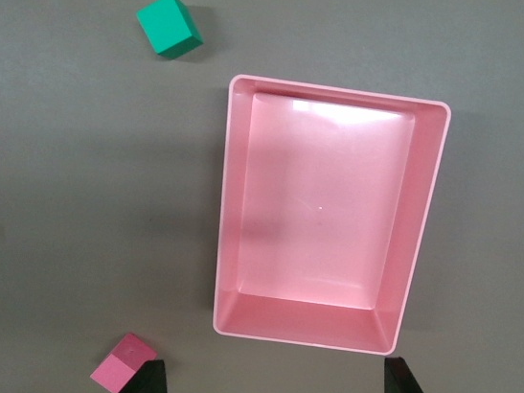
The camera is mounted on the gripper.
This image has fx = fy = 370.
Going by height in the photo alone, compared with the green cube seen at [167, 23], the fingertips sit lower.
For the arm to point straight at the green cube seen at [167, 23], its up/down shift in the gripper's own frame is 0.27 metres up.
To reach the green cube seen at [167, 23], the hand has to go left.
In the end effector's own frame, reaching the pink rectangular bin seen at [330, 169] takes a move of 0.06 metres right, 0.10 metres up and 0.37 metres forward.
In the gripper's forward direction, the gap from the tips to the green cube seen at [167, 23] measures 0.30 metres.
